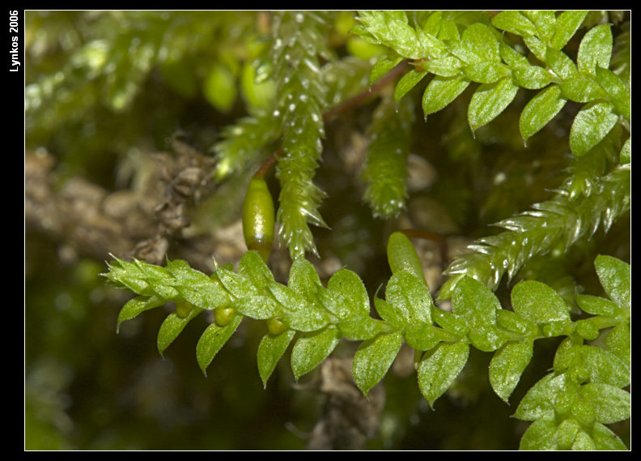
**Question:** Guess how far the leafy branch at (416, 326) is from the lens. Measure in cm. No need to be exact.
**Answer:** About 3 centimetres.

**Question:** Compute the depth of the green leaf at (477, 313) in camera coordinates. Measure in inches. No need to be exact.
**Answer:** About 1 inch.

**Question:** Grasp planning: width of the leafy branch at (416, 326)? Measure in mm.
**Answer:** About 5 millimetres.

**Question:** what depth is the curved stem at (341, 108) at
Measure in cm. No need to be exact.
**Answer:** About 3 centimetres.

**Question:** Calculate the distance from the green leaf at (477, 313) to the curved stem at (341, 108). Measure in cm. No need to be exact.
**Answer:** About 1 centimetre.

